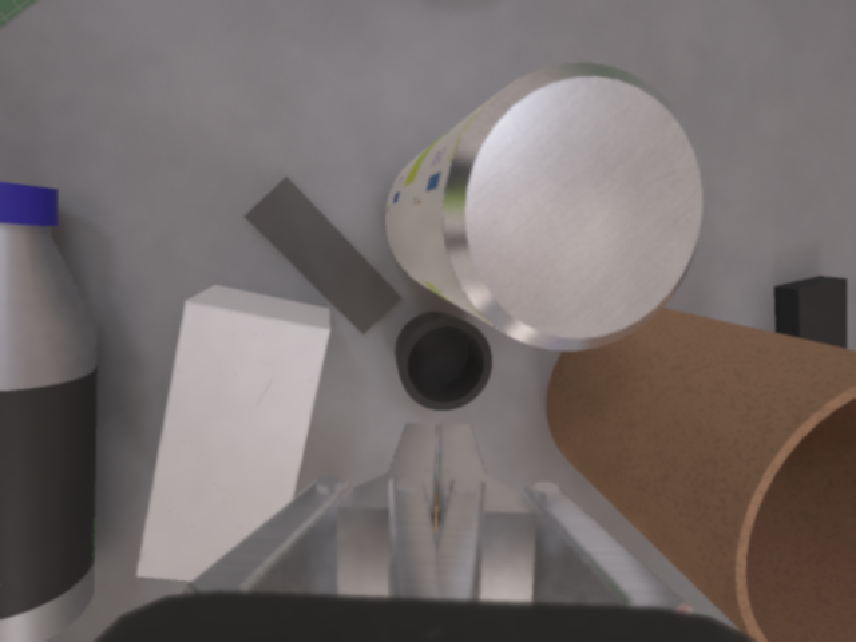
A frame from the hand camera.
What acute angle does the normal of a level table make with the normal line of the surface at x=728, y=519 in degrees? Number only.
90
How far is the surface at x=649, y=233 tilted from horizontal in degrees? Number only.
0
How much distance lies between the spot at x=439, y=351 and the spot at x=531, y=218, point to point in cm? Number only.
13
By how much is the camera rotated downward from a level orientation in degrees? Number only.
75
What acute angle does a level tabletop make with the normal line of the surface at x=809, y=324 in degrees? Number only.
90
